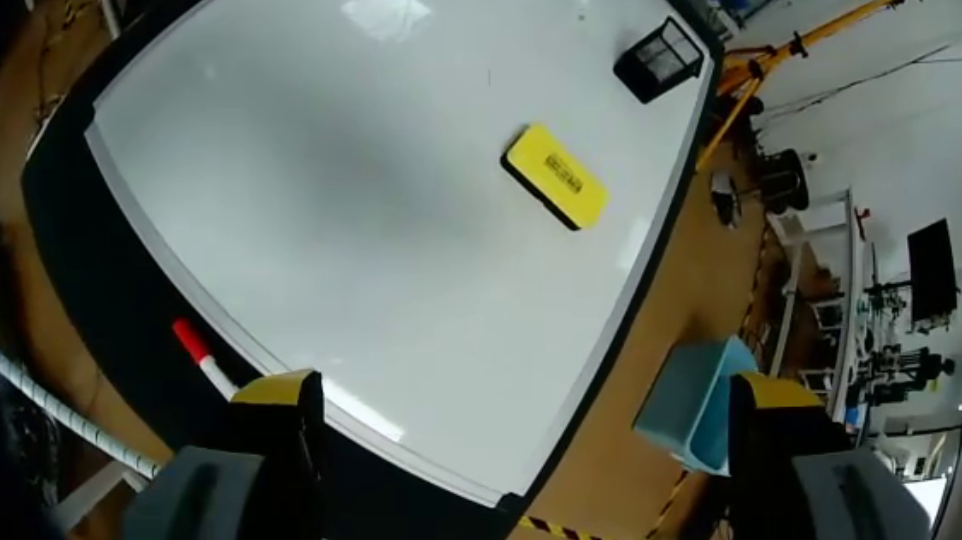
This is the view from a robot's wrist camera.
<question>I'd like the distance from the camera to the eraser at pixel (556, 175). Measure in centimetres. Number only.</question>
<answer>34.3</answer>
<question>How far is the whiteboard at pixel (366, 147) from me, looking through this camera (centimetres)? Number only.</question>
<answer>28.3</answer>
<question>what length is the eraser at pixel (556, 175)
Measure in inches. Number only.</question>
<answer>4.5</answer>
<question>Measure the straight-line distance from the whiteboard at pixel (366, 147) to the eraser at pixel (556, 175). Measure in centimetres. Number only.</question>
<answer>17.7</answer>
